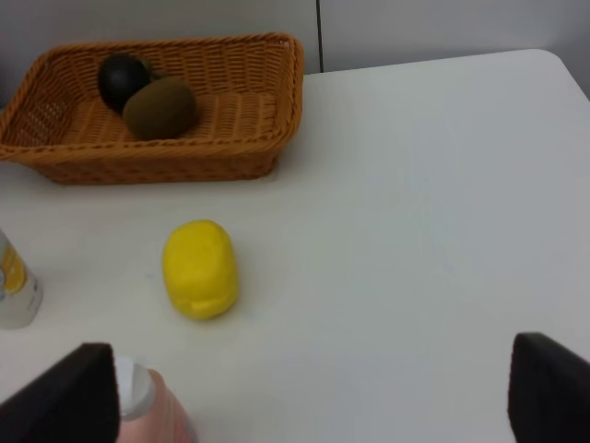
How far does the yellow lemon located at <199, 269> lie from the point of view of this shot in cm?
About 40.9 cm.
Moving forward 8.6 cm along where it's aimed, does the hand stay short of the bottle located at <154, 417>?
Yep.
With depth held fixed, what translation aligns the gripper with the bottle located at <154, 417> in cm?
Left by 7.5 cm; down by 14.0 cm.
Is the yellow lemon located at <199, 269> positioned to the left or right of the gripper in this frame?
Left.
